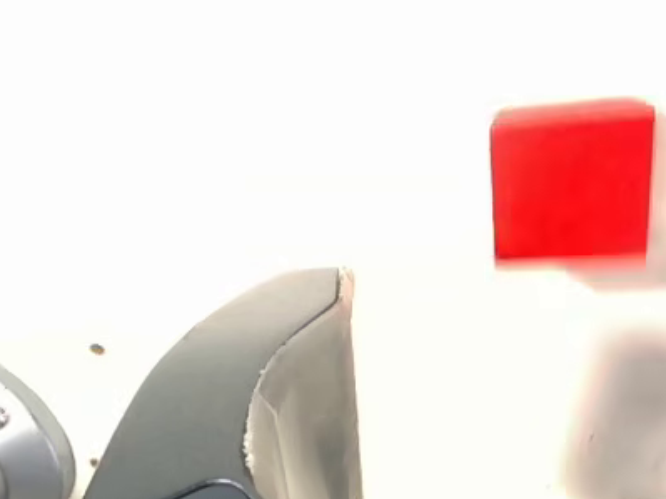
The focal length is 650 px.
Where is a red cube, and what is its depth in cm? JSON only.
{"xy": [573, 164], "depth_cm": 17.5}
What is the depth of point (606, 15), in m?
0.189
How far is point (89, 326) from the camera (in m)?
0.285
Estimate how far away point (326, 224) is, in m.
0.238
